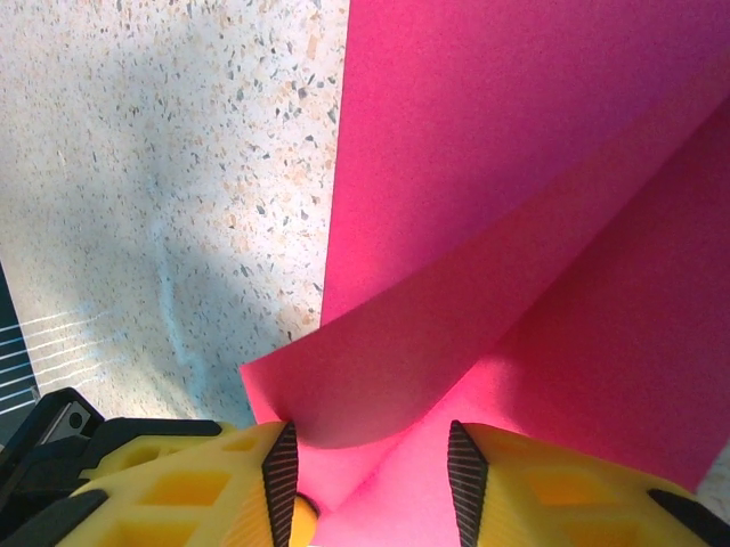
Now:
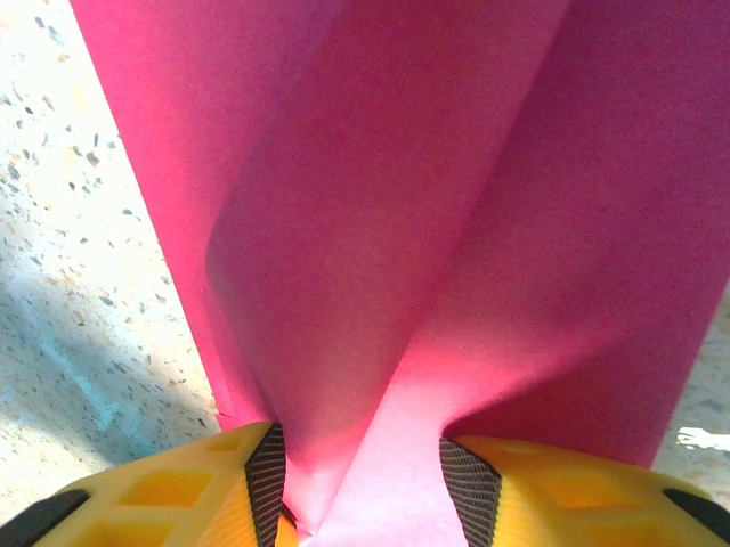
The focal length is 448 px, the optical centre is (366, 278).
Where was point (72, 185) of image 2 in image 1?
[278, 110]
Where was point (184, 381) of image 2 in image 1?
[291, 293]
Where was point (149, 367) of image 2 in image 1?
[268, 275]
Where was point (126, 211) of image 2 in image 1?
[309, 137]
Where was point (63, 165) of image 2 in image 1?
[278, 95]
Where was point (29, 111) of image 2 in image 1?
[273, 51]
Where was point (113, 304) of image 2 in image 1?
[264, 214]
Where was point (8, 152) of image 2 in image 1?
[244, 79]
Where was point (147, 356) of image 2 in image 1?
[271, 264]
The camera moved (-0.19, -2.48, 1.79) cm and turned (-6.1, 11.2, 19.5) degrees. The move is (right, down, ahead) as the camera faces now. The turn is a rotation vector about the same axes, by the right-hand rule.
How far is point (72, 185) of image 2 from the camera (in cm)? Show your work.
Match in image 1: (278, 110)
Lens distortion: small
With the camera's turn undone = (278, 110) rotated by (6.1, -11.2, -19.5) degrees = (110, 99)
Shift in y = 99 - 185 = -86 px
Pixels from centre = 99 - 278 = -179 px
Depth = (focal length * move down - pixels from centre * move ahead) / shift = (448 * (-2.48) - (-179) * 1.79) / (-86) = (-1111.04 - (-320.41)) / (-86) = -790.63 / (-86) = 9.2 cm
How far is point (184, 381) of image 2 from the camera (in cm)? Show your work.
Match in image 1: (291, 293)
Lens distortion: small
With the camera's turn undone = (291, 293) rotated by (6.1, -11.2, -19.5) degrees = (200, 286)
Shift in y = 286 - 381 = -95 px
Pixels from centre = 286 - 278 = 8 px
Depth = (focal length * move down - pixels from centre * move ahead) / shift = (448 * (-2.48) - 8 * 1.79) / (-95) = (-1111.04 - 14.32) / (-95) = -1125.36 / (-95) = 11.8 cm
